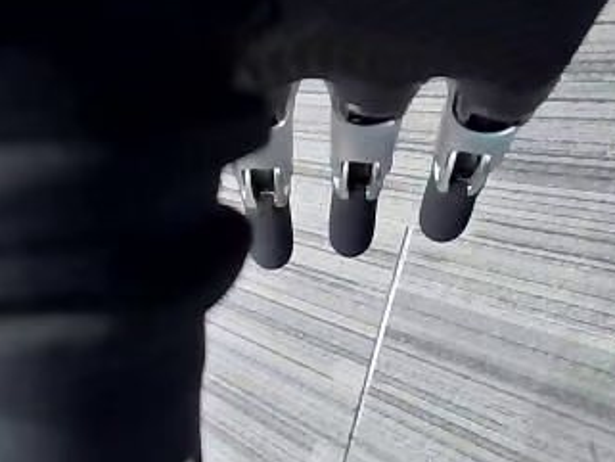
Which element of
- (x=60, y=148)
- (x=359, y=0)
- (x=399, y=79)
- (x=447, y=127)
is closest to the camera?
(x=60, y=148)

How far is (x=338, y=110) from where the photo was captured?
14.2cm

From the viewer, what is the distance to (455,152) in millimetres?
146

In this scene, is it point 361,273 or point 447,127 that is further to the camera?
point 361,273

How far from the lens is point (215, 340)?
0.873 meters

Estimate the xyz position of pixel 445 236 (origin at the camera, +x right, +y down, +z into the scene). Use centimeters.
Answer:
(4.1, 0.2, 17.1)

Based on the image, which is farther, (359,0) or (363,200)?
(363,200)

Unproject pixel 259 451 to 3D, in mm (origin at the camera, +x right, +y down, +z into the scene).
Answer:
(-69, 306, 777)

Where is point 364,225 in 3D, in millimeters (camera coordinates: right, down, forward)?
(17, -1, 179)

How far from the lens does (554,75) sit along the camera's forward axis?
92 mm

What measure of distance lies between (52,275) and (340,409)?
66.9cm

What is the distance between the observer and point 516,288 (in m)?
0.540

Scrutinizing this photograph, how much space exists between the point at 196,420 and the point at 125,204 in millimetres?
29

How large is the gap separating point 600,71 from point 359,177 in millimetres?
443

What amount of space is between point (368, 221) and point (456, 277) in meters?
0.434

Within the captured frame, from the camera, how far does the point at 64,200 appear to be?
49mm

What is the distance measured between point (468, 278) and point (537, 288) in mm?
74

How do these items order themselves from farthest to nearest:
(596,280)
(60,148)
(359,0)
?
(596,280) > (359,0) > (60,148)

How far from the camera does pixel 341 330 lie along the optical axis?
2.277 ft

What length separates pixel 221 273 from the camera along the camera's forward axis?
6.1 centimetres

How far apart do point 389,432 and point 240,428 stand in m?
0.273

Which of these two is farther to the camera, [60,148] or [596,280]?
[596,280]

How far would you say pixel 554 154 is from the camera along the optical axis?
532mm
